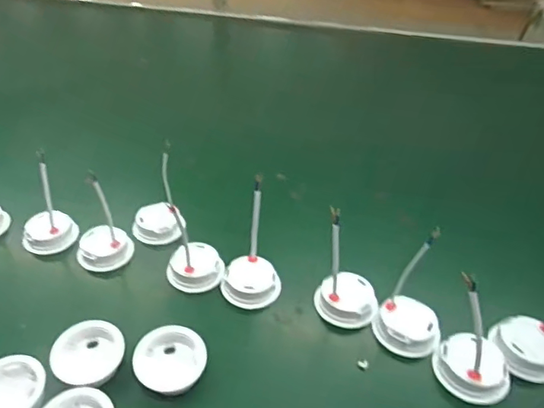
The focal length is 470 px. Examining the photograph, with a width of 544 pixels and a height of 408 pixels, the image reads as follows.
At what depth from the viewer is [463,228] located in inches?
54.54

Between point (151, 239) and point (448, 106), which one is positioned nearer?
point (151, 239)

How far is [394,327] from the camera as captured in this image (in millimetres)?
533

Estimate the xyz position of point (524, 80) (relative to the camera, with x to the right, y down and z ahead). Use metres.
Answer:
(0.670, -0.328, 1.311)

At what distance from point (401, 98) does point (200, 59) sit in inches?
29.71

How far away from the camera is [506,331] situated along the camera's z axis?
1.745 feet

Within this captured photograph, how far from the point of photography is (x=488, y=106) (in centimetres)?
140.4

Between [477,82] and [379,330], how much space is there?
3.679 ft

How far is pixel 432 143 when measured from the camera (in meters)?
1.542

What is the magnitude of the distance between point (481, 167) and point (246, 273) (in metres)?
1.041

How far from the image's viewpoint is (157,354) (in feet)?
1.641

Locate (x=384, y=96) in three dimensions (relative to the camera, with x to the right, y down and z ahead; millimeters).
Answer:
(394, -379, 1695)

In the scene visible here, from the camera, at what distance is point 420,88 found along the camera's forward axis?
157.9 centimetres

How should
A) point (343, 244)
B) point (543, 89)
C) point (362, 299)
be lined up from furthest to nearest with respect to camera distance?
point (343, 244)
point (543, 89)
point (362, 299)

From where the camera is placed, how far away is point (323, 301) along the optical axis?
56.3 centimetres

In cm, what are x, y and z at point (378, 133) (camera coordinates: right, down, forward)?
(37.4, -25.0, 169.7)

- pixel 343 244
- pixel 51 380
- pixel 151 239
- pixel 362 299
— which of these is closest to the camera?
pixel 51 380

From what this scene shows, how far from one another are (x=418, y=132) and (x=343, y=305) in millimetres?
1163

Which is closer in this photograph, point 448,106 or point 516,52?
point 516,52

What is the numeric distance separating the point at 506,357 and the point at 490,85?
108.8cm

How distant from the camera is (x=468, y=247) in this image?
1.353m

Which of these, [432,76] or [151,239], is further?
[432,76]

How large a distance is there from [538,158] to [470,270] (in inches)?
13.24
